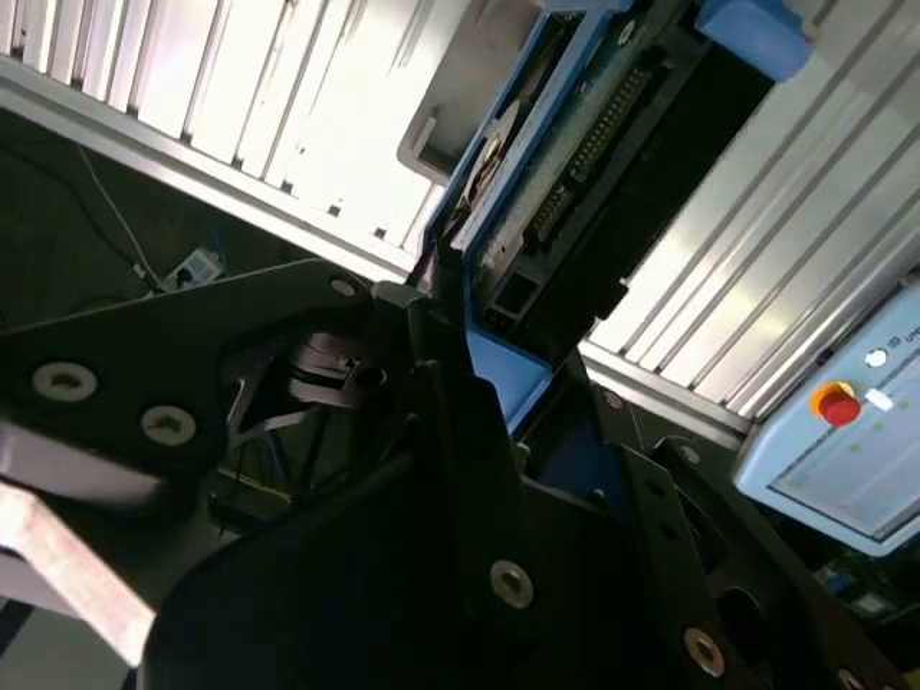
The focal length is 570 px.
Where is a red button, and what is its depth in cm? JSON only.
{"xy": [838, 406], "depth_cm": 48.5}
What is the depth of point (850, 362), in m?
0.488
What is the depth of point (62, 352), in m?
0.067
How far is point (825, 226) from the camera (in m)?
0.456
